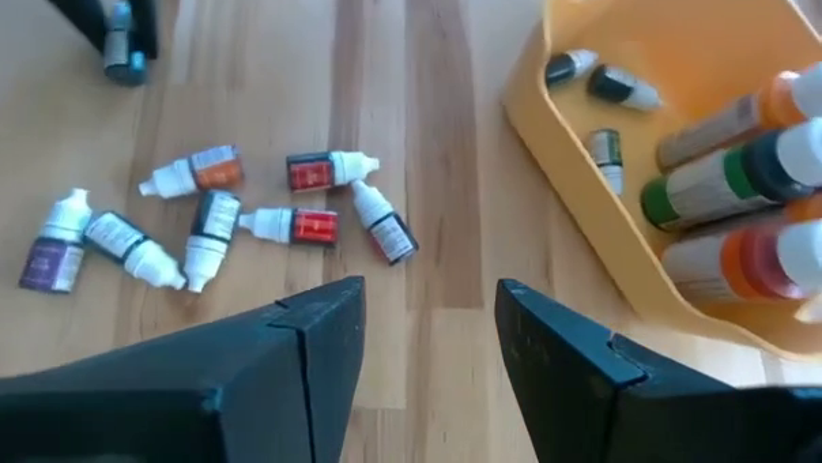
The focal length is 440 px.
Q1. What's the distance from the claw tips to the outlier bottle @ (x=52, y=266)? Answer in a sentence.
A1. The straight-line distance between the gripper tips and the outlier bottle @ (x=52, y=266) is 17.9 centimetres.

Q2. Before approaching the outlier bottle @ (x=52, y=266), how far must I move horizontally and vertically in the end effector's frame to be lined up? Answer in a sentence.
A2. In the tool frame, pointing the fingers straight at the outlier bottle @ (x=52, y=266) calls for a shift of 16.0 centimetres to the left and 3.0 centimetres down.

